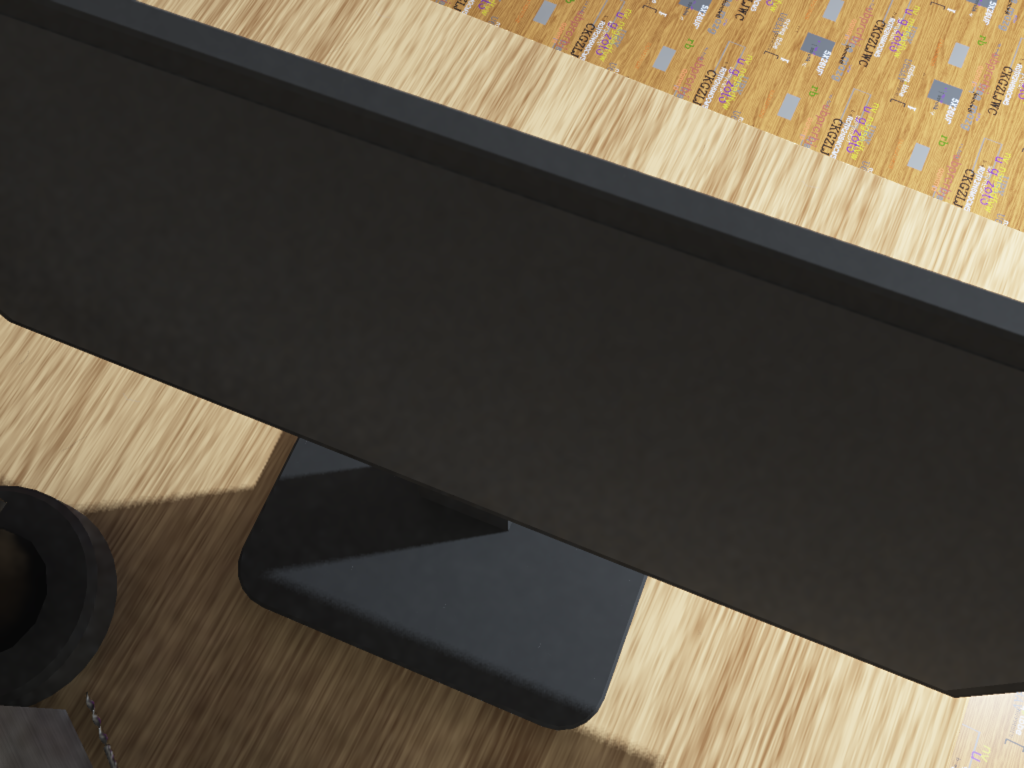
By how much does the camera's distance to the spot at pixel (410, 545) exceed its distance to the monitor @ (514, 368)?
Approximately 10.8 in.
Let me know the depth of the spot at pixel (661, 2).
The camera is 59.5 in from the spot at pixel (661, 2).
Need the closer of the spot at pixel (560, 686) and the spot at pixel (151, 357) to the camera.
The spot at pixel (151, 357), by the look of it.
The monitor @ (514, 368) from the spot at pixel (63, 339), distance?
approx 12.6 in
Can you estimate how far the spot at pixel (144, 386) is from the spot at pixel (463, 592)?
Somewhere around 9.3 in.
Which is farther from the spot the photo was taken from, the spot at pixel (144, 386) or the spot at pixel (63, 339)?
I'd go with the spot at pixel (144, 386).
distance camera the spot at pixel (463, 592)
Roughly 21.1 in from the viewpoint.
